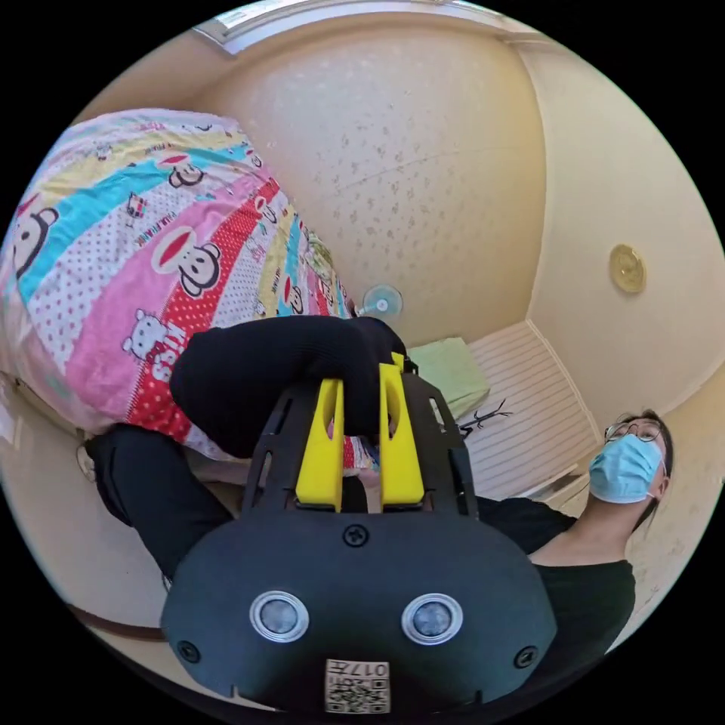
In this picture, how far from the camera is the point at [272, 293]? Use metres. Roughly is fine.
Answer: 0.64 metres
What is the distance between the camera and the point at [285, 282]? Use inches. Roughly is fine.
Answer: 30 inches
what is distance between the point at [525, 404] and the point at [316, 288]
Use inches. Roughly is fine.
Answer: 105 inches
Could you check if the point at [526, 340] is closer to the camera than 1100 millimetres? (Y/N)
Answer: N
